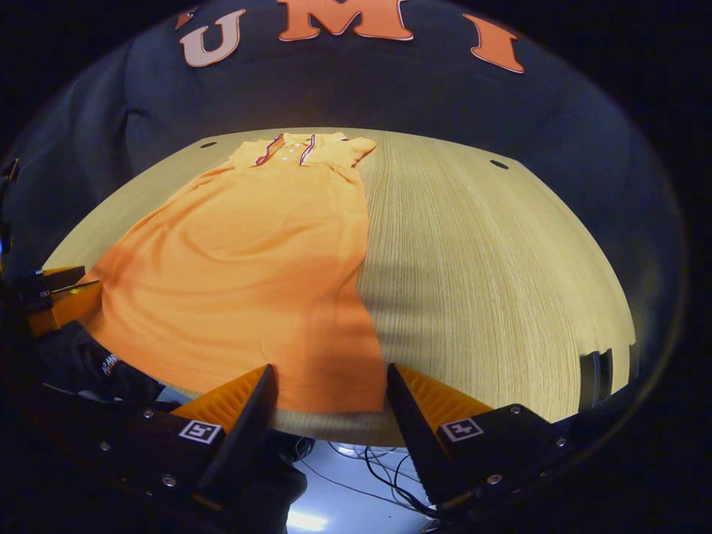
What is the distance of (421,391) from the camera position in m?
0.103

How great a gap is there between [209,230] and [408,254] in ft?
0.679

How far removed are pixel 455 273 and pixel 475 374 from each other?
10.1cm

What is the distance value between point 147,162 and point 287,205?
895 millimetres

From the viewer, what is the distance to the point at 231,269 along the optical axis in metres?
0.183

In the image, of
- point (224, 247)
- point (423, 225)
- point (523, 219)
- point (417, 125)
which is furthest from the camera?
point (417, 125)

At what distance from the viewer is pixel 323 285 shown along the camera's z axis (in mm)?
178

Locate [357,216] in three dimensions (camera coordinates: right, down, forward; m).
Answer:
(0.002, -0.061, 0.246)

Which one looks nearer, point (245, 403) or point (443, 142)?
point (245, 403)

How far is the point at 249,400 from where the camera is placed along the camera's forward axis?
89mm

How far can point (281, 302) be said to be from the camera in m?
0.165

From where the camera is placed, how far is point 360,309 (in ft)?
0.551

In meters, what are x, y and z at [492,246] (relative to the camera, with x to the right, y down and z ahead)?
(0.153, -0.026, 0.233)

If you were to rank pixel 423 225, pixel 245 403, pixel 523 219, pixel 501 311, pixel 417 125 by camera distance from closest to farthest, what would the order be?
pixel 245 403
pixel 501 311
pixel 423 225
pixel 523 219
pixel 417 125

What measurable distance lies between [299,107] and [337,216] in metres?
0.579

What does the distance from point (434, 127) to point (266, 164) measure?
510 mm

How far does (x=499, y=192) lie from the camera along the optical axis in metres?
0.342

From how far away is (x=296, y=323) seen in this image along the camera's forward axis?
6.10 inches

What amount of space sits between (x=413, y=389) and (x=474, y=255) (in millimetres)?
167

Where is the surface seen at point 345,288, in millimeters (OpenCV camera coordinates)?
(-8, 19, 179)

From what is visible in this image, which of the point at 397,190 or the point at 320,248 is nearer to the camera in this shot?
the point at 320,248

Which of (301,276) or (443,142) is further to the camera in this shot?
(443,142)

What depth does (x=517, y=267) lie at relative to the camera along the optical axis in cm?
21.2
